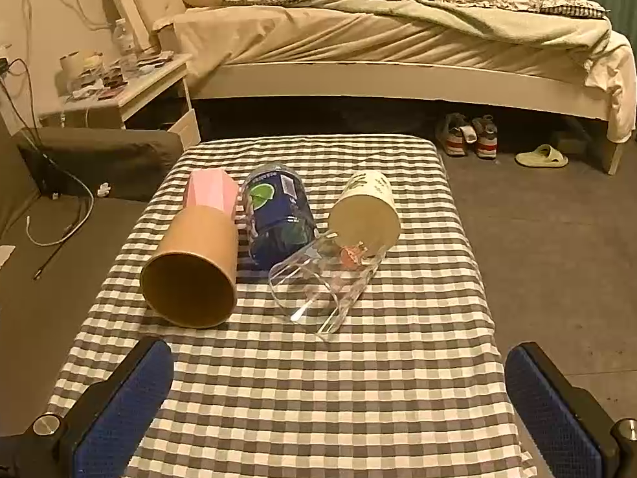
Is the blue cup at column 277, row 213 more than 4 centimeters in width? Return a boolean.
True
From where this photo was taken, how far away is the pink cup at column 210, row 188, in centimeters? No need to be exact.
About 42 centimeters
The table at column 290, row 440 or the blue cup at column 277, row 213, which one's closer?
The table
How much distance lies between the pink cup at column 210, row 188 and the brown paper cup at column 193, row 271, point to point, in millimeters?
About 95 millimeters
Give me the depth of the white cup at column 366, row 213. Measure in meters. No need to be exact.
About 0.38 meters
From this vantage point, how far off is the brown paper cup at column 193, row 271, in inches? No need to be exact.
About 15 inches
